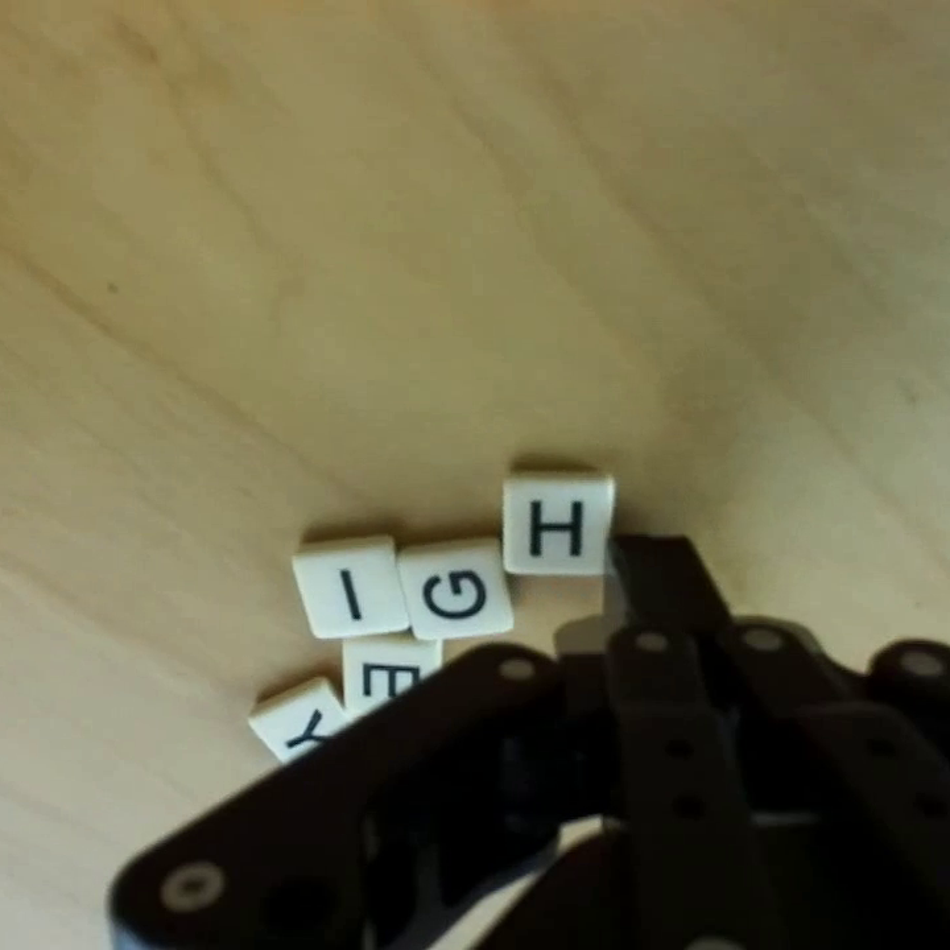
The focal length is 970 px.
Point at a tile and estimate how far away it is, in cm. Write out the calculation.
Location: (346, 569)
Edge pixels: (301, 596), (398, 581)
Size in the image = √((398 − 301)² + (596 − 581)²) = 98 px
True size ≈ 1.8 cm
Depth = focal length × true size ÷ size in the image = 970 × 1.8 ÷ 98 = 17.8 cm
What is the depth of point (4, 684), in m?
0.196
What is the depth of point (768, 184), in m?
0.144
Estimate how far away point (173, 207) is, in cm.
15.0
